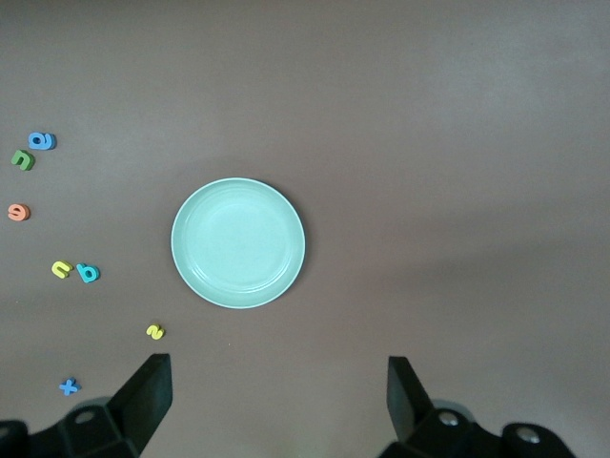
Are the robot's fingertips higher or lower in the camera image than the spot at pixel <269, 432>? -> Higher.
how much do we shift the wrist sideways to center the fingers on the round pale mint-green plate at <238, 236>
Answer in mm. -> Left: 90 mm.
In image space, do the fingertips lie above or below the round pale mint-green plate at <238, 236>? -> Below.
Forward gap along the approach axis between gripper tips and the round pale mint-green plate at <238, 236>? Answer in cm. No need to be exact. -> 41 cm.
